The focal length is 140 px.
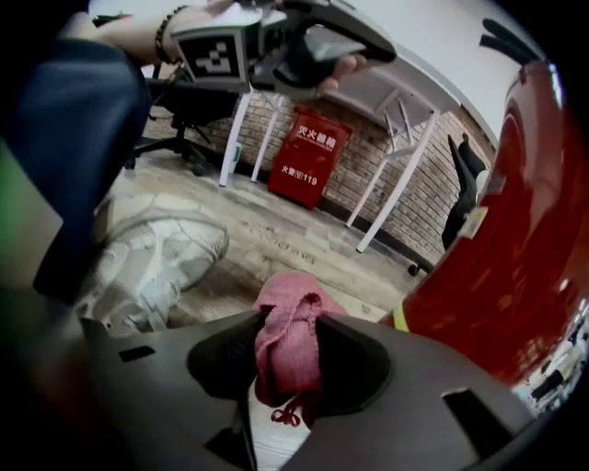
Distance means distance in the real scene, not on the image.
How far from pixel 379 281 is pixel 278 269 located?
0.391 meters

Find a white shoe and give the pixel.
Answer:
(152,262)

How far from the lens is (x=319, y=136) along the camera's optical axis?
26.12 inches

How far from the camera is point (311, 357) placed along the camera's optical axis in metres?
0.073

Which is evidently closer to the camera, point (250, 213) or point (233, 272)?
point (233, 272)

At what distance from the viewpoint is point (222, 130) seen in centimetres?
90.9

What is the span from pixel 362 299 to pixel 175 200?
0.422 meters

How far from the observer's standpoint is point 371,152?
30.62 inches

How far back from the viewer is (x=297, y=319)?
8.5 centimetres

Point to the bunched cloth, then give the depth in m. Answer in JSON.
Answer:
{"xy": [292, 353], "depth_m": 0.072}

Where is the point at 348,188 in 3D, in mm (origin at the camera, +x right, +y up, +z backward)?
(407, 380, -922)

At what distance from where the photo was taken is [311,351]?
0.076 m

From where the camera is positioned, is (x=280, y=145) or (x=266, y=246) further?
(x=280, y=145)

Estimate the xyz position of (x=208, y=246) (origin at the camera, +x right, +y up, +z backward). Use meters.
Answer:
(-0.095, -0.007, -0.145)

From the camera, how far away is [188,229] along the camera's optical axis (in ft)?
0.416

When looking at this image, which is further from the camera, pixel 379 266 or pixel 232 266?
pixel 379 266

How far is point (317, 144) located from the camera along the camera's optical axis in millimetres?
685

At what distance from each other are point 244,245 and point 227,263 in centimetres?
7.7

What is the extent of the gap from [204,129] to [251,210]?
3.775ft
